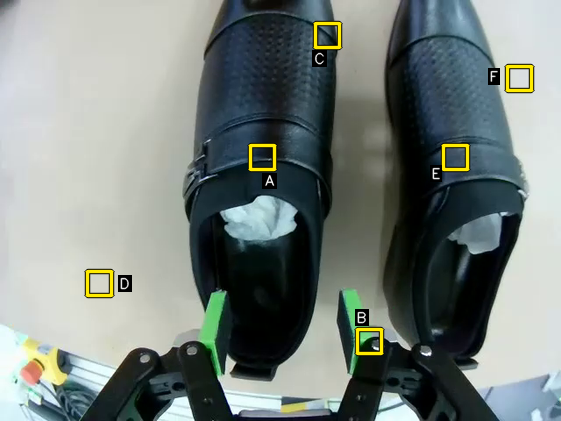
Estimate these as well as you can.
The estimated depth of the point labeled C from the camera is 7 inches.
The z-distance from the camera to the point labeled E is 6 inches.
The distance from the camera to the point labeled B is 4 inches.
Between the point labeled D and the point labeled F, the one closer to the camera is the point labeled F.
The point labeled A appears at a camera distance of 6 inches.
